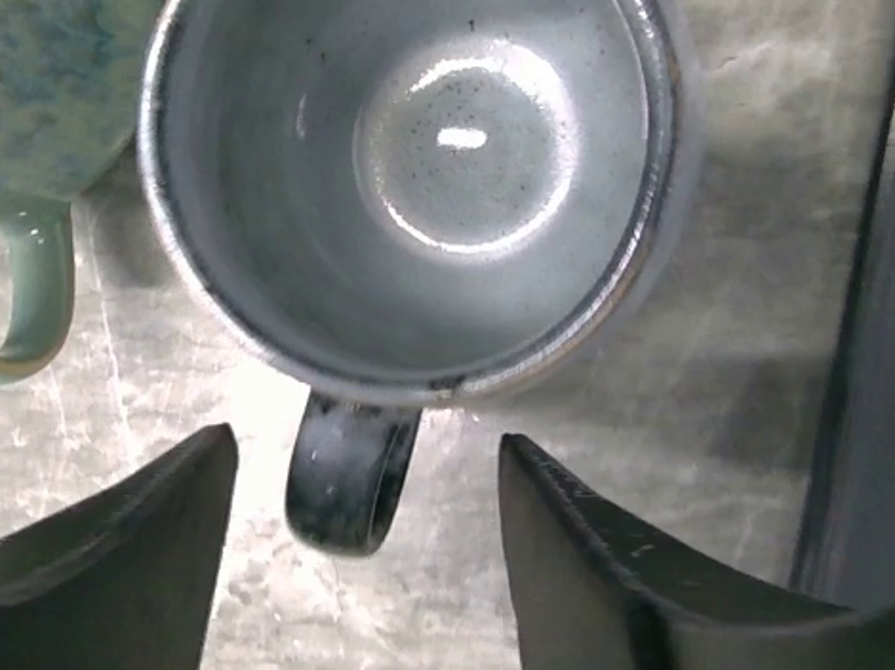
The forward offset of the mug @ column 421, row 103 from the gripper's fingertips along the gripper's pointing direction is 8.9 cm.
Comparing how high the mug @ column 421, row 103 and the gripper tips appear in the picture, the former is higher.
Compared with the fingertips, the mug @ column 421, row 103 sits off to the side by 1.1 cm to the right.
